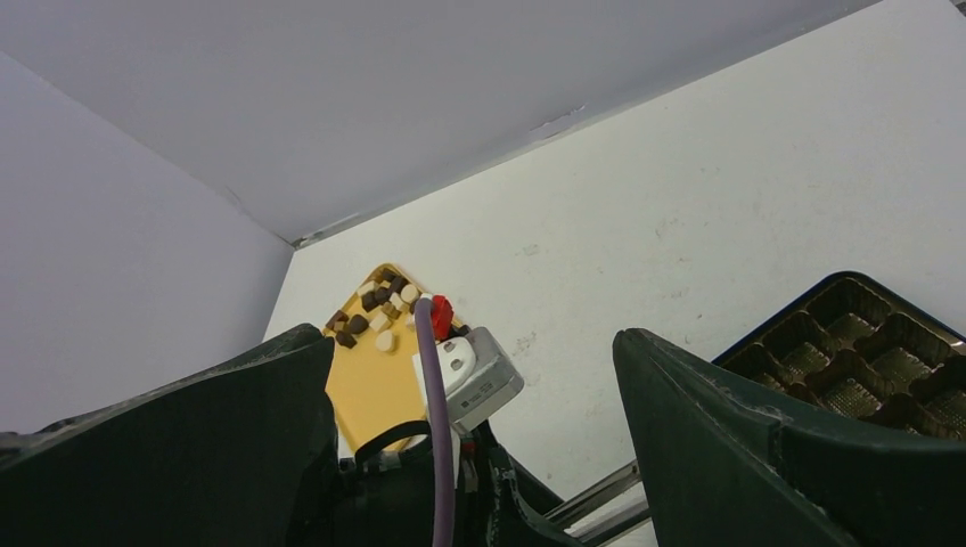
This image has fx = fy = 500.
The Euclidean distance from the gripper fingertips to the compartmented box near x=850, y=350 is 0.363m.
